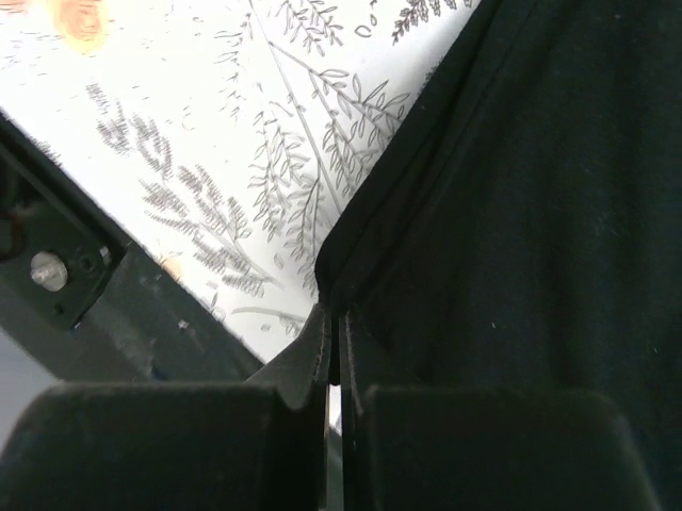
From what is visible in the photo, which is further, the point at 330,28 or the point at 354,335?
the point at 330,28

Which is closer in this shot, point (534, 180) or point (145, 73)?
point (534, 180)

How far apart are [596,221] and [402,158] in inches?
2.51

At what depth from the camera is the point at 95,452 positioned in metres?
0.03

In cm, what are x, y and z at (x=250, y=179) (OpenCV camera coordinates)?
(-3.5, -3.1, 16.0)

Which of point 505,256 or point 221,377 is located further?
point 221,377

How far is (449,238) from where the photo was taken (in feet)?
0.47

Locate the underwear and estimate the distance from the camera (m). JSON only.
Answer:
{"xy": [533, 214], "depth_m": 0.133}

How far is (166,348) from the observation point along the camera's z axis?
0.693 ft

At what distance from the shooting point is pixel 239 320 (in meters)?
0.19

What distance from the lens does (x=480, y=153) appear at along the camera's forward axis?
0.13 m

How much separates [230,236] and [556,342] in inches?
5.12

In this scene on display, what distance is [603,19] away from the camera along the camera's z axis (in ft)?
0.36

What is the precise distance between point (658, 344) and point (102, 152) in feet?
0.73

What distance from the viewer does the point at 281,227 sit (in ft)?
0.54

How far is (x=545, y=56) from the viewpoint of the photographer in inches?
4.65

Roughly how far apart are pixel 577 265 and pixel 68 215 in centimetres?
21.0

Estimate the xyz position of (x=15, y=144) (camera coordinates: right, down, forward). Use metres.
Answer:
(-0.148, -0.053, 0.189)
